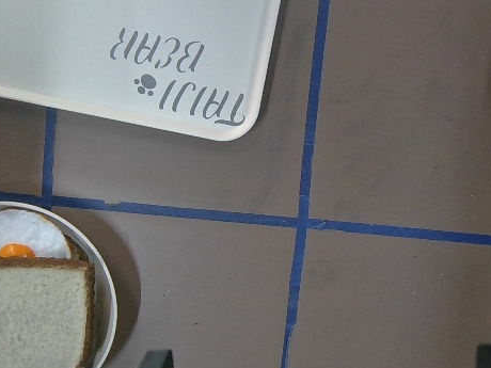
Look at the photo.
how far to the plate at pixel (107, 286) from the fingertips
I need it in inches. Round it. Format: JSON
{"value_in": 15}

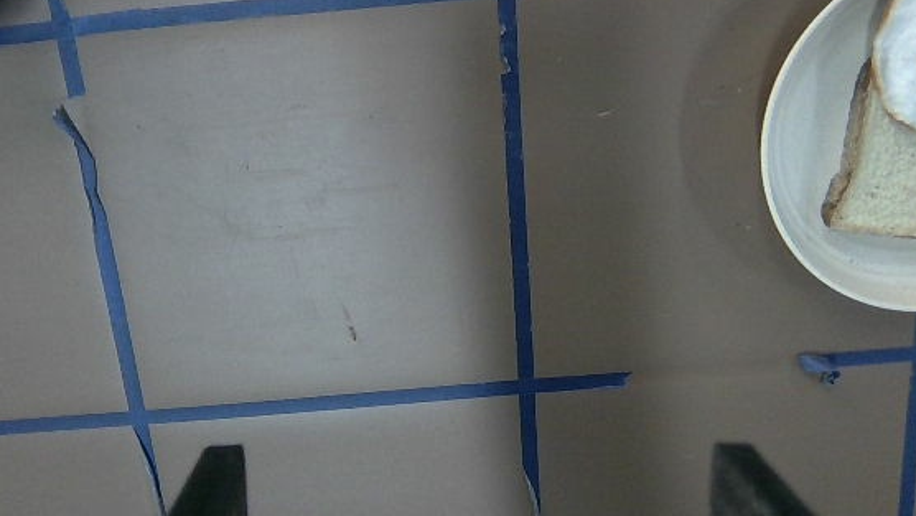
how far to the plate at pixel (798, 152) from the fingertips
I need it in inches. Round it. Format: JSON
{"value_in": 13}

